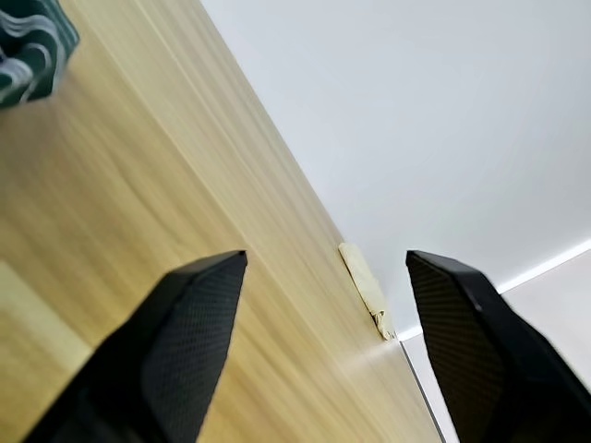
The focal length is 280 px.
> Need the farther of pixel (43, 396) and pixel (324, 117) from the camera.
Pixel (324, 117)
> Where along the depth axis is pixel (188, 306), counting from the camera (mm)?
64 millimeters
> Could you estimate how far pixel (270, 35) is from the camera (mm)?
519 millimeters
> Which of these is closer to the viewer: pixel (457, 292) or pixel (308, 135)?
Pixel (457, 292)
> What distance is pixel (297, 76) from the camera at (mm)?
547 millimeters
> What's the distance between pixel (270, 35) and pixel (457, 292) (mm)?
603 millimeters
